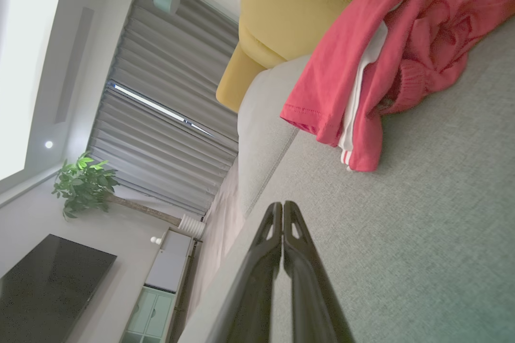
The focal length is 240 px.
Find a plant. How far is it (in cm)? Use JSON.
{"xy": [84, 184], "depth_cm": 282.4}
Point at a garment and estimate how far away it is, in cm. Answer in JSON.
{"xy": [385, 62], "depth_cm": 16.7}
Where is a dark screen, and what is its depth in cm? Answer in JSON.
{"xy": [36, 286], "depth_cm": 194.7}
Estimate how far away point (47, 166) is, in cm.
323.6
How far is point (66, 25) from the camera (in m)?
2.389
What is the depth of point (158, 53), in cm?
312.2
